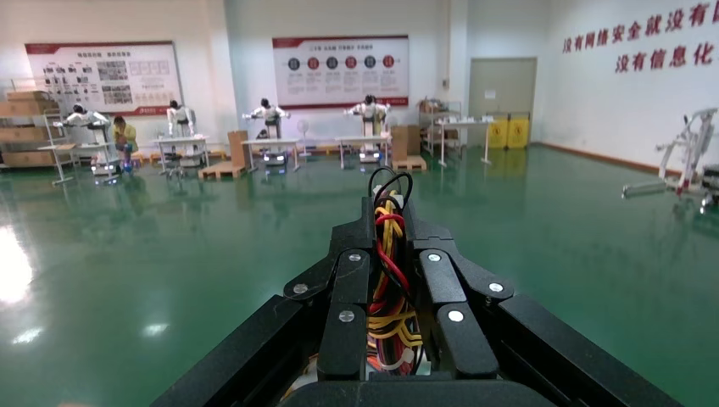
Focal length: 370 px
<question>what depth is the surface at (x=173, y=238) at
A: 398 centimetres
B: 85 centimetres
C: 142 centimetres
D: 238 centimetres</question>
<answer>A</answer>
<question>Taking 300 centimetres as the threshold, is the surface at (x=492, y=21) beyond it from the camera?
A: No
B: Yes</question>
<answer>B</answer>
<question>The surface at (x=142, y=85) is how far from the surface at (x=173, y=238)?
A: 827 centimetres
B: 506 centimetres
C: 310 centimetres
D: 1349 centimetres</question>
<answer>B</answer>
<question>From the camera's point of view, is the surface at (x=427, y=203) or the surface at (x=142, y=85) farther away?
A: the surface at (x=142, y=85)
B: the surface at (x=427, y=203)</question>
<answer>A</answer>
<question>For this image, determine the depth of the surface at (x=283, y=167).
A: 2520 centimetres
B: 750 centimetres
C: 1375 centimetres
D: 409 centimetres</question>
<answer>B</answer>
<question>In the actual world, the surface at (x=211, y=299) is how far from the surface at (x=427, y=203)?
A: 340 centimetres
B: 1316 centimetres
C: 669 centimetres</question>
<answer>A</answer>
